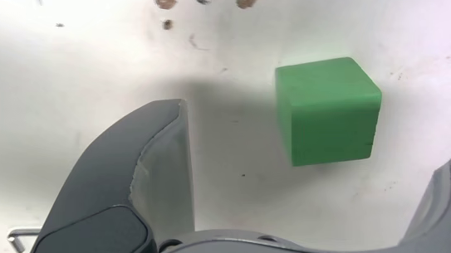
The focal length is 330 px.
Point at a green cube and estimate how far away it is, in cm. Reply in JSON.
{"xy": [327, 110], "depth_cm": 15.0}
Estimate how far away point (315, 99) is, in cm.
15.0
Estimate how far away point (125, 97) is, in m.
0.195
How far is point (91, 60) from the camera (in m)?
0.182
